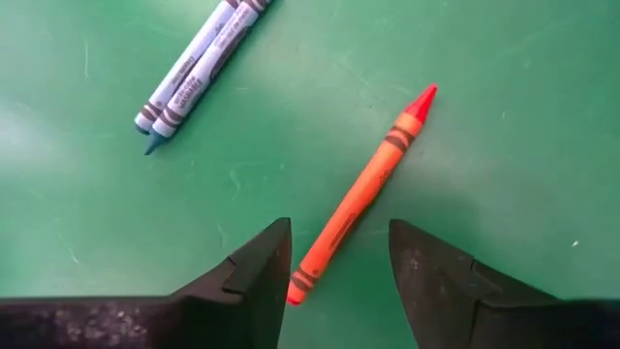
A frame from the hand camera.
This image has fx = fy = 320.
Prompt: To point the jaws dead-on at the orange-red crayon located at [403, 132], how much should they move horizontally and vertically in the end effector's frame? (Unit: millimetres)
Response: right by 22 mm; up by 33 mm

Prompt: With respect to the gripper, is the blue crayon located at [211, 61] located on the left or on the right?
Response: left

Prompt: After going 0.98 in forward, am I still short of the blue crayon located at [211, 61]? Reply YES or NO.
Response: YES

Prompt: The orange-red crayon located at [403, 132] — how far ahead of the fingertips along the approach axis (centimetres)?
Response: 1.3 cm

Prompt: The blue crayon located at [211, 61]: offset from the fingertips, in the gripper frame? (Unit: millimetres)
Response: left by 53 mm; up by 56 mm; forward by 45 mm

